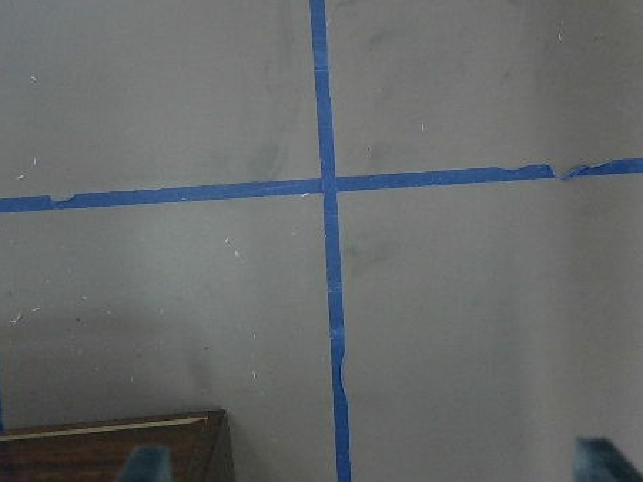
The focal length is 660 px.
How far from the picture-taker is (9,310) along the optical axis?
461 mm

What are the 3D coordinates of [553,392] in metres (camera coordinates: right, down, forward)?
(0.166, 0.108, 0.477)

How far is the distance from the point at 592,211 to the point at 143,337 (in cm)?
32.4

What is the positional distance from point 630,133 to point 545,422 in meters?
0.21

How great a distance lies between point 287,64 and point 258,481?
29.5 centimetres

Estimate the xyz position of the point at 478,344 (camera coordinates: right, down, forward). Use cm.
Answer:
(11.1, 7.3, 47.1)

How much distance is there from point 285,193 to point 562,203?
19.1 cm

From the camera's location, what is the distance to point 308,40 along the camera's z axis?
1.435 feet

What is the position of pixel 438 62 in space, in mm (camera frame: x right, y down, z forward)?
(78, -120, 441)

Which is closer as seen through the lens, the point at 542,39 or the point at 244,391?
the point at 542,39

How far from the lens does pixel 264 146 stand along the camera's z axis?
0.45m

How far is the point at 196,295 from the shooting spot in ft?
1.52

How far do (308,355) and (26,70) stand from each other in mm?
273

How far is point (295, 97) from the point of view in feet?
1.45

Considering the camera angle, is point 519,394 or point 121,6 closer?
point 121,6

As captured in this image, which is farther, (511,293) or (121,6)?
(511,293)

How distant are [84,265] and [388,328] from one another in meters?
0.21

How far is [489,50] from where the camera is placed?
441 millimetres

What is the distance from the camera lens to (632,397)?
1.572ft

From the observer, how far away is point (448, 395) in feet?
1.56

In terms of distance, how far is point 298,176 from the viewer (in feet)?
1.48
